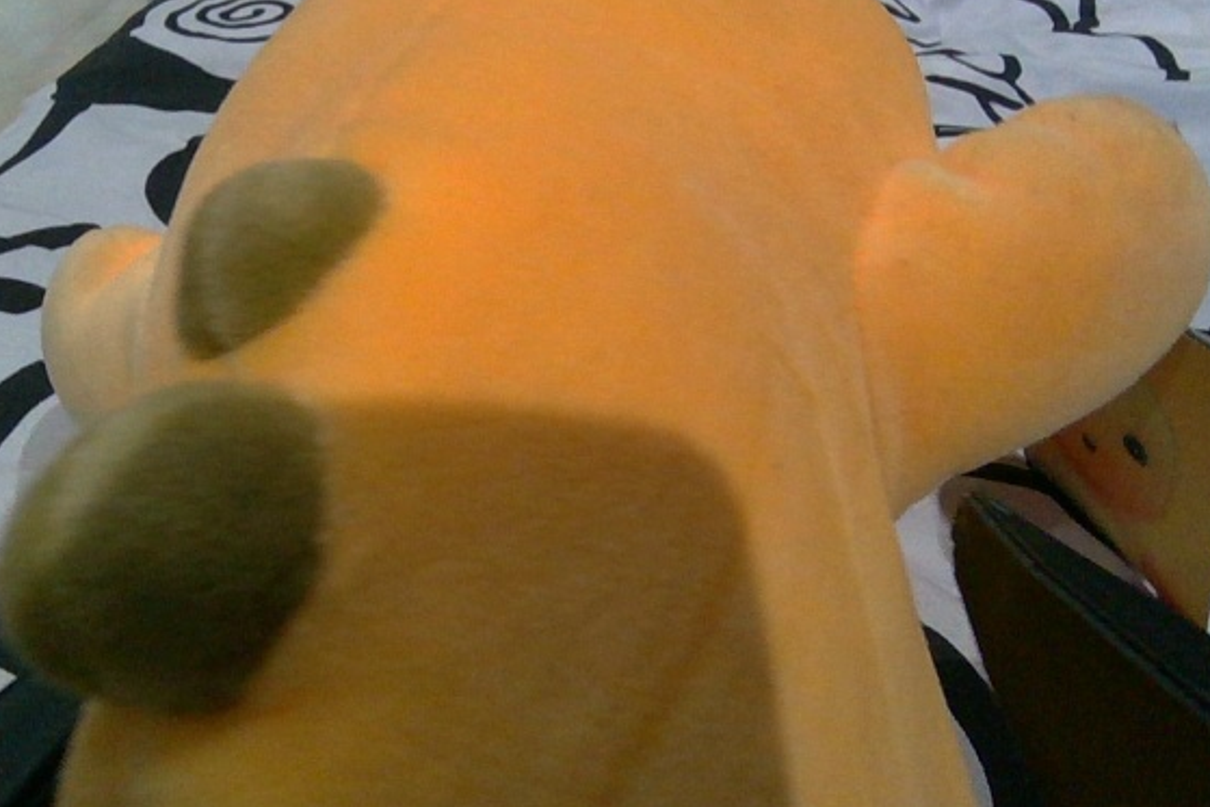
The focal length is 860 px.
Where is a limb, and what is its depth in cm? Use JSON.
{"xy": [1061, 260], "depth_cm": 10.9}
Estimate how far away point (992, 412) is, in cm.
10.8
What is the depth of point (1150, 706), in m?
0.072
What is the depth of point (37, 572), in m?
0.057
